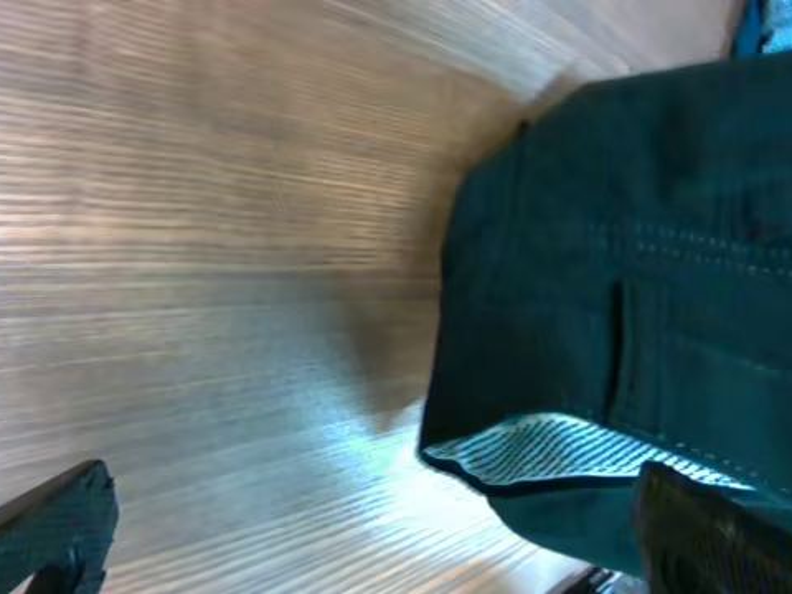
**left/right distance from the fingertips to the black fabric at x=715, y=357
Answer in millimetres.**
108 mm to the right.

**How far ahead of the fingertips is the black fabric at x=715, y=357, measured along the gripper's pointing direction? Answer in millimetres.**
73 mm.

